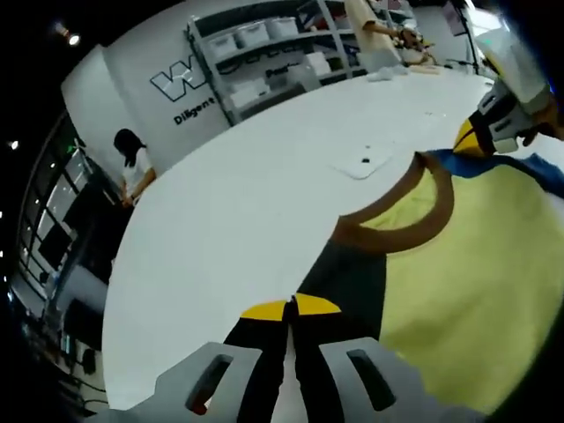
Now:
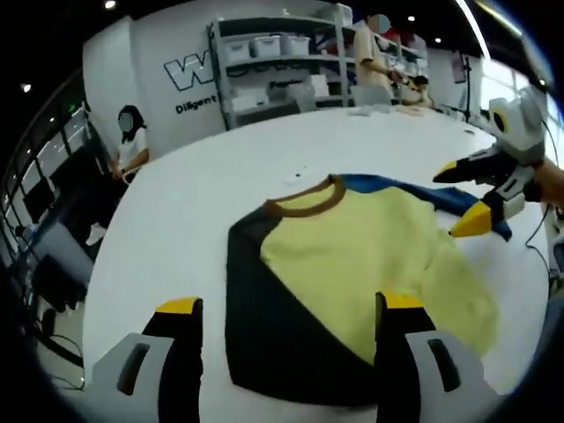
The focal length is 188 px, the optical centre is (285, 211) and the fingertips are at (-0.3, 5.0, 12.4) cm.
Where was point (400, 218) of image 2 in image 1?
[534, 213]
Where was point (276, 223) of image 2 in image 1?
[383, 271]
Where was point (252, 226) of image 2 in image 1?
[340, 284]
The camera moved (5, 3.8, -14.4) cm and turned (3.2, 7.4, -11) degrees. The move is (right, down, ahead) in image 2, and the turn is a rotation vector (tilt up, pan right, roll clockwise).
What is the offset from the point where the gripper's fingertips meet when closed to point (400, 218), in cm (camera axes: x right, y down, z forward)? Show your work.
In image 1: (534, 213)
Lens distortion: too large to triangulate
Depth: about 22.8 cm
Right of the camera: about 16.1 cm
Down from the camera: about 1.1 cm
Offset = (right, down, depth) - fingertips = (16.1, 1.1, 22.8) - (-0.3, 5.0, 12.4) = (16.4, -3.9, 10.4) cm
Would closing now pinch that exact spot? no
